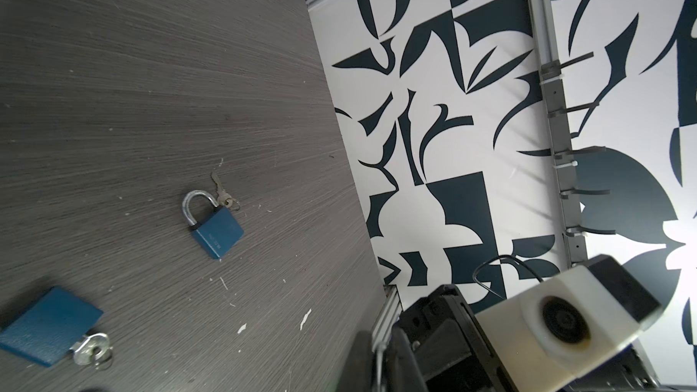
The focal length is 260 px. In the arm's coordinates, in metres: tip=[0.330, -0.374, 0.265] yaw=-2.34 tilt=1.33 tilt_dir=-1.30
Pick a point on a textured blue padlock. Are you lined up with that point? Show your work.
Textured blue padlock: pixel (218, 231)
Where the gripper would land if lowered vertically: (73, 357)
Offset right in the image ≈ 0.065 m
Offset up in the image ≈ 0.114 m
Image right, in the arm's axes = (cos(yaw), sin(yaw)) = (cos(-2.34), sin(-2.34)) = (-0.696, -0.718)
Image up, in the arm's axes = (-sin(yaw), cos(yaw)) = (0.718, -0.696)
Move = offset right · image right + offset up · image up = 0.065 · (-0.696, -0.718) + 0.114 · (0.718, -0.696) = (0.037, -0.126) m
New position = tip + move = (0.330, -0.374) + (0.037, -0.126) = (0.367, -0.500) m
Length of the move = √(0.037² + (-0.126)²) = 0.131 m
Lined up (within 0.02 m)? 0.131 ≥ 0.02, so no
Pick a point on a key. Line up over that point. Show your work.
Key: pixel (226, 200)
Where the gripper would land if lowered vertically: (73, 357)
Offset right in the image ≈ 0.070 m
Offset up in the image ≈ 0.157 m
Image right, in the arm's axes = (cos(yaw), sin(yaw)) = (cos(-2.34), sin(-2.34)) = (-0.696, -0.718)
Image up, in the arm's axes = (-sin(yaw), cos(yaw)) = (0.718, -0.696)
Move = offset right · image right + offset up · image up = 0.070 · (-0.696, -0.718) + 0.157 · (0.718, -0.696) = (0.064, -0.160) m
New position = tip + move = (0.330, -0.374) + (0.064, -0.160) = (0.394, -0.534) m
Length of the move = √(0.064² + (-0.160)²) = 0.172 m
Lined up before the move (within 0.02 m)? 0.172 ≥ 0.02, so no
